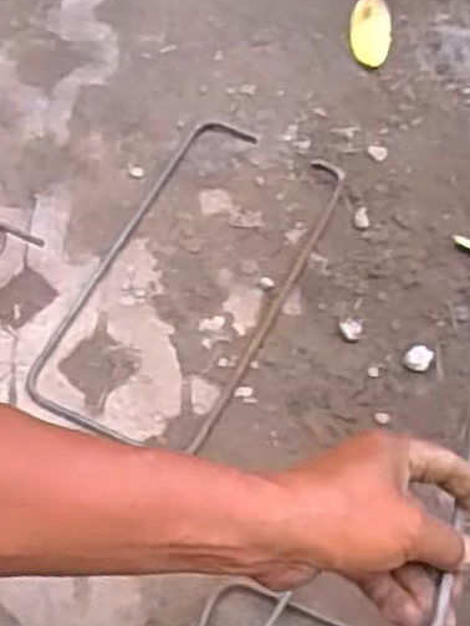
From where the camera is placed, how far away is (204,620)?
27.55 inches

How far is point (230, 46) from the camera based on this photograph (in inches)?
40.76

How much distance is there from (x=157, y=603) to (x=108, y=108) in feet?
1.666

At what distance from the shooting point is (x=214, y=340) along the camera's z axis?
0.837 meters

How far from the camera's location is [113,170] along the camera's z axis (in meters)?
0.941

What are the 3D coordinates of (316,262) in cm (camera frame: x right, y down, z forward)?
(7.4, -4.6, 88.8)

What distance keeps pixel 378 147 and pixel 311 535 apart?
58.0cm

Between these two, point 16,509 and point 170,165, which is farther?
point 170,165

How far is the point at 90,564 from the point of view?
0.438m

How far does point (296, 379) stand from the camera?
0.817 m

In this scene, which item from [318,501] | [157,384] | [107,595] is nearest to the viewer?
[318,501]

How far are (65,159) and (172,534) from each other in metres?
0.582

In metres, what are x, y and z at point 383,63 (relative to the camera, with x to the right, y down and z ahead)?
(0.153, -0.259, 1.015)

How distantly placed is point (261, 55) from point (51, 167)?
10.34 inches

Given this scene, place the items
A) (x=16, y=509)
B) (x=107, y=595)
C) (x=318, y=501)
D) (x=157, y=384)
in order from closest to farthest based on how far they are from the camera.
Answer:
1. (x=16, y=509)
2. (x=318, y=501)
3. (x=107, y=595)
4. (x=157, y=384)

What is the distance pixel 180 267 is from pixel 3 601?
0.335 m

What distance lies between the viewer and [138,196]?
0.923m

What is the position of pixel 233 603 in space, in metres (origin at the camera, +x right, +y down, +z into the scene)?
(-0.002, 0.215, 0.706)

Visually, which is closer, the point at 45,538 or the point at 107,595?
the point at 45,538

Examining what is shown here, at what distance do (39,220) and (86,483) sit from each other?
52.2 cm

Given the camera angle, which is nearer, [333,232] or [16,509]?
[16,509]

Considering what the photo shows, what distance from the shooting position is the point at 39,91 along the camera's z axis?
39.66 inches

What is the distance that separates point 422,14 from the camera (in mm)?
1063
